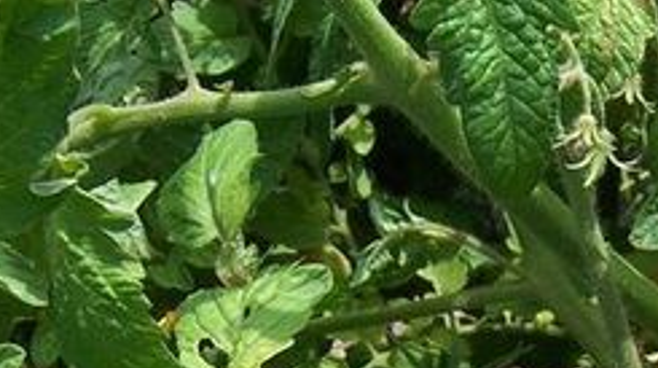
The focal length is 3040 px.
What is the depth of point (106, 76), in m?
0.494
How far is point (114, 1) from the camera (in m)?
0.491
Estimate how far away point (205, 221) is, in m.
0.468
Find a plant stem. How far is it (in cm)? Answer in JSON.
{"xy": [210, 108], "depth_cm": 46.6}
